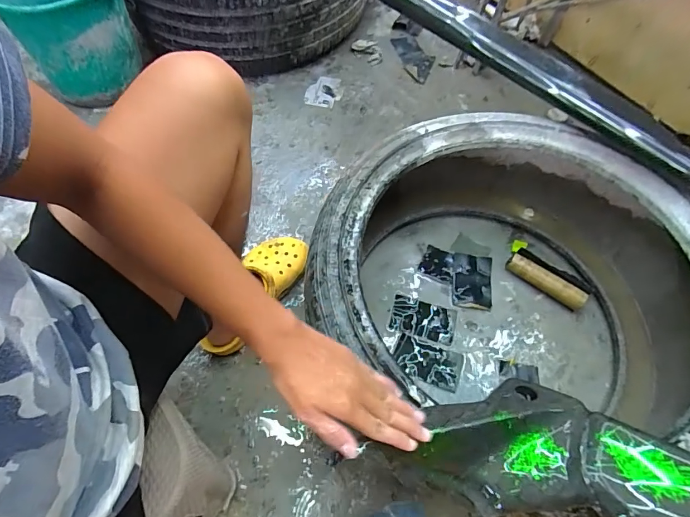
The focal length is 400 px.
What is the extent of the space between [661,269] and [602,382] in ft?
0.690

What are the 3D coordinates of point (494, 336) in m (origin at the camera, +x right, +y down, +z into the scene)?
(0.264, 0.141, 0.742)

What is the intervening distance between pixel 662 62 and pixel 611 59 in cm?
10.6

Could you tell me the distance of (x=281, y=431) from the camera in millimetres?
645

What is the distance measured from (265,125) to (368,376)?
736 mm

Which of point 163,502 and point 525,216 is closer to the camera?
point 163,502

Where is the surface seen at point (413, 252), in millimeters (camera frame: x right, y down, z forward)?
(135, -13, 825)

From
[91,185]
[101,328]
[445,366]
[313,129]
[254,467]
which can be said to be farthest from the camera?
[313,129]

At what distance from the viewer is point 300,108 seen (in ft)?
3.277

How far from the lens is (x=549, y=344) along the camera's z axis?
29.28 inches

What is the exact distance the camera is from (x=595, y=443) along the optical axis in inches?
17.25

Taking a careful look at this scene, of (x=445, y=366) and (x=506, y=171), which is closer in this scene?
(x=445, y=366)

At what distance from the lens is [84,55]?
794 millimetres

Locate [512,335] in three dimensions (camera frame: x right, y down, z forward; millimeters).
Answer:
(297, 137, 745)

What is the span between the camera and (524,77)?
676 millimetres

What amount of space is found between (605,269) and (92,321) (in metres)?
0.829

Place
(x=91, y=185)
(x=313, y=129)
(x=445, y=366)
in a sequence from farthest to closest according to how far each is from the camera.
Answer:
(x=313, y=129), (x=445, y=366), (x=91, y=185)

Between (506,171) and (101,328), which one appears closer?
(101,328)

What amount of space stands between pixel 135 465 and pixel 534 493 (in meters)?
0.387

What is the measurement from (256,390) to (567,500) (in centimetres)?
44.9

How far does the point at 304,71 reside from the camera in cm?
104.2

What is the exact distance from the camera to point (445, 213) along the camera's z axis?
854 millimetres

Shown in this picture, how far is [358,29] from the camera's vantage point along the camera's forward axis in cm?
116.9
